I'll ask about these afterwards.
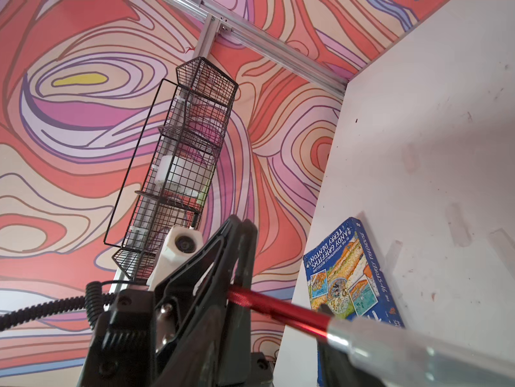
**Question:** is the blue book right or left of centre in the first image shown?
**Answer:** right

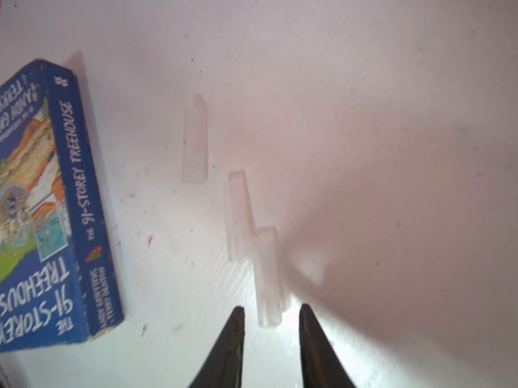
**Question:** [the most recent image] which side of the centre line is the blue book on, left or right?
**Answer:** left

